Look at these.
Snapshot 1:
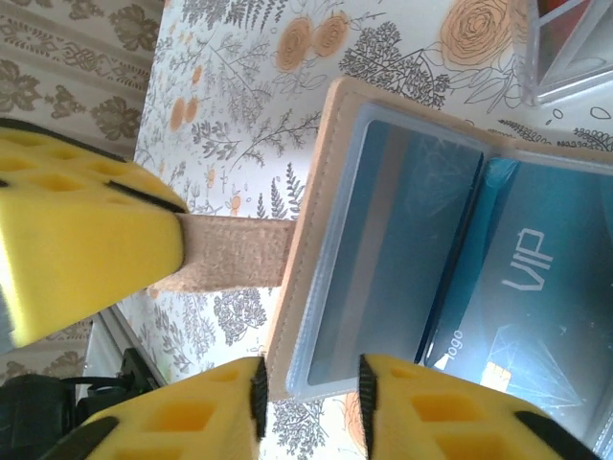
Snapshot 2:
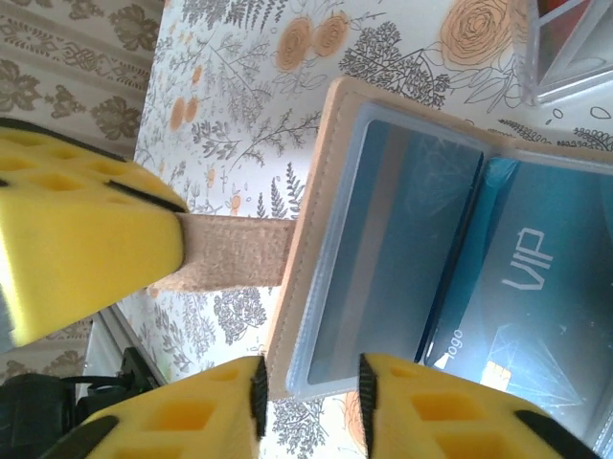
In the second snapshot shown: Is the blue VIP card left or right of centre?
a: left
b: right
b
